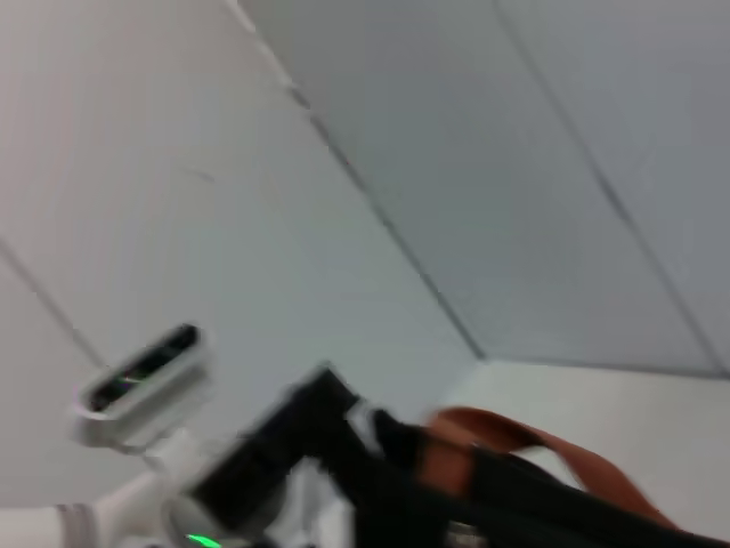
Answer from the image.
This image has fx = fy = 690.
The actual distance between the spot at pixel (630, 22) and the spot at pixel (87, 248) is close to 26 inches.
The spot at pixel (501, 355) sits 41 inches from the camera.
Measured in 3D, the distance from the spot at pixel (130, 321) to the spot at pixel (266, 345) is 7 inches.
